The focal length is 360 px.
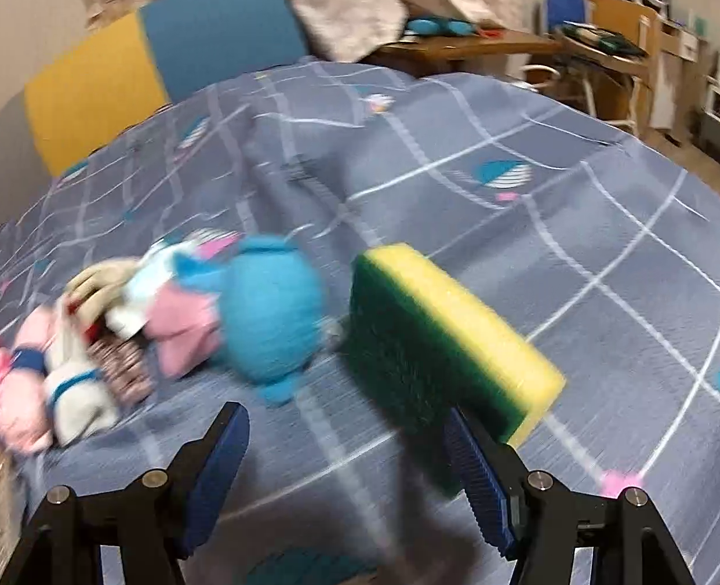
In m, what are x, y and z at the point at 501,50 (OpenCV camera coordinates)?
(0.366, -0.623, 0.706)

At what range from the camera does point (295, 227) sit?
0.28 metres

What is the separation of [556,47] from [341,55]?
629 millimetres

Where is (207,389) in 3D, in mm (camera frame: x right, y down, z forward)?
(-94, 59, 200)

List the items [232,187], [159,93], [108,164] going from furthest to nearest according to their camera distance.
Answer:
[159,93] → [108,164] → [232,187]

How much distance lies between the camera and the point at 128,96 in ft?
2.13

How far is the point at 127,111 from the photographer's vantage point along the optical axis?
2.188 ft

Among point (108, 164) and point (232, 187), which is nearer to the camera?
point (232, 187)

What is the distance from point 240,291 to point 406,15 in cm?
98.8

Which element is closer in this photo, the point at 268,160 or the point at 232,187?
the point at 268,160

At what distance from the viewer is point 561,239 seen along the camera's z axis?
241mm

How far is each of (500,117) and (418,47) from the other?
478mm

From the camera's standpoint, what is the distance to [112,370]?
0.21m

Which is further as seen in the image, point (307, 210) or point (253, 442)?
point (307, 210)

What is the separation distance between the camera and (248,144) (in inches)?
13.92

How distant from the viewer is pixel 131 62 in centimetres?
60.8

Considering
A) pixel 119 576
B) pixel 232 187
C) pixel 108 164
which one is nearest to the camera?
pixel 119 576

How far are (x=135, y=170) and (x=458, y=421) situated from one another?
66.7 centimetres

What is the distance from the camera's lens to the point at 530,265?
0.23 metres

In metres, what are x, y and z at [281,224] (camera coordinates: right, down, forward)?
(-0.064, -0.057, 0.287)

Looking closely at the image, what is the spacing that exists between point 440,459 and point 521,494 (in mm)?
99

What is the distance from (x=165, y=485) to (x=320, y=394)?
0.14 meters

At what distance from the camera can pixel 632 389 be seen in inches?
6.18
